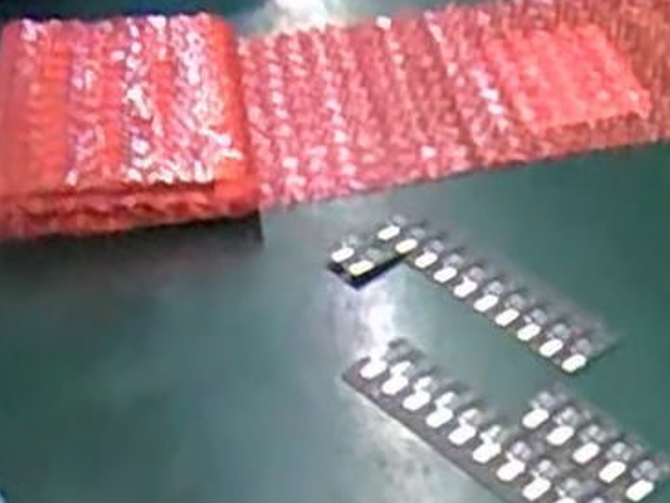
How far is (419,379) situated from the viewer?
1.421 ft

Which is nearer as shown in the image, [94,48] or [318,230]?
[318,230]

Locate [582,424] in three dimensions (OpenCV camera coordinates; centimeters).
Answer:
(7.2, 5.0, 40.6)

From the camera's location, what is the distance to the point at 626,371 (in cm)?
49.9

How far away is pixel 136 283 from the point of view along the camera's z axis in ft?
1.615

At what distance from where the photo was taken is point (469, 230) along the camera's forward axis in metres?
0.492

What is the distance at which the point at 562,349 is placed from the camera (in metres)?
0.435

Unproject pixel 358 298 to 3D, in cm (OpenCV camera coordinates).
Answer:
(0.8, 1.6, 47.0)

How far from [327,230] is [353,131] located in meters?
0.064

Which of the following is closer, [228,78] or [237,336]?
[237,336]

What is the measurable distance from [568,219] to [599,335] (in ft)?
0.251

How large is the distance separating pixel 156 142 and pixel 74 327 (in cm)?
8.9

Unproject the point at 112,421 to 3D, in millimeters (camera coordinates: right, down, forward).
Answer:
(-68, 52, 441)

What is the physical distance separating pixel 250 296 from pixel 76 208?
2.75 inches

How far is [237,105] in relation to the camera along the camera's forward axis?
1.786 ft

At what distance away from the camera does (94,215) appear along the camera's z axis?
499 millimetres

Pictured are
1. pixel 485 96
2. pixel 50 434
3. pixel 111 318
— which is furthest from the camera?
pixel 485 96

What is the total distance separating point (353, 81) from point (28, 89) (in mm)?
126

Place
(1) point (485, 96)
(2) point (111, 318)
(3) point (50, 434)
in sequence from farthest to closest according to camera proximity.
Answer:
(1) point (485, 96) > (2) point (111, 318) > (3) point (50, 434)

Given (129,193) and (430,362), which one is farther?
(129,193)

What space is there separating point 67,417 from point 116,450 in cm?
2.5

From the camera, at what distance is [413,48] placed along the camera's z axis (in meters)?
0.589

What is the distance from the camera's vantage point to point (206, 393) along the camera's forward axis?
1.465ft
